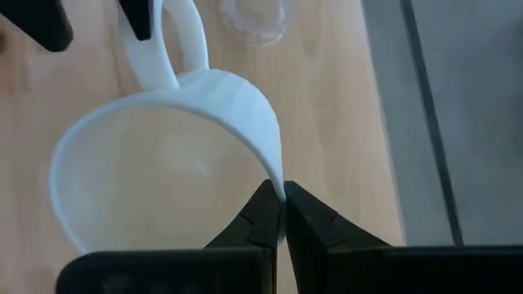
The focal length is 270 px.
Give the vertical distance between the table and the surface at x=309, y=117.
0mm
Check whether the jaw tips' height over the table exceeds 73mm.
yes
